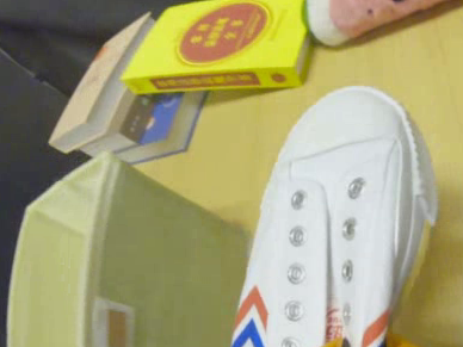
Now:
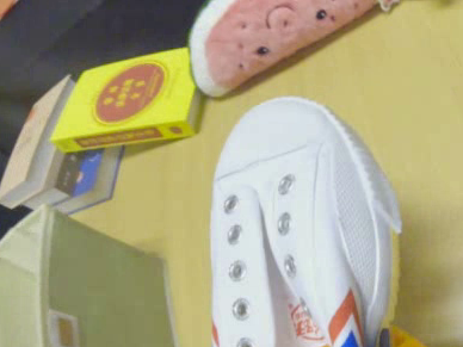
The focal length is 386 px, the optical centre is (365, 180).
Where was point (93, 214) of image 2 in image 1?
[164, 166]
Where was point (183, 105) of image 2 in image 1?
[289, 50]
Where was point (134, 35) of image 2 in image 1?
out of view
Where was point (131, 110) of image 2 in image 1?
[224, 51]
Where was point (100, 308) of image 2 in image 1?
[161, 290]
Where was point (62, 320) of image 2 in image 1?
[107, 306]
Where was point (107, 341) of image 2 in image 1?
[165, 334]
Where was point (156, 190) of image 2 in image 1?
[245, 146]
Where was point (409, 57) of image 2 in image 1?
out of view
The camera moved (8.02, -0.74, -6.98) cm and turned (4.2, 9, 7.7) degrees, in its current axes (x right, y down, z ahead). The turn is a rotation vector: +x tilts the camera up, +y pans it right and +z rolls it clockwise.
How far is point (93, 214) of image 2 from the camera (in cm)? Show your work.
In image 1: (164, 166)
Lens distortion: too large to triangulate
Estimated depth ≈ 51.8 cm
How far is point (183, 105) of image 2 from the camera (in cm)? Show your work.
In image 1: (289, 50)
Lens distortion: too large to triangulate
Estimated depth ≈ 48.8 cm
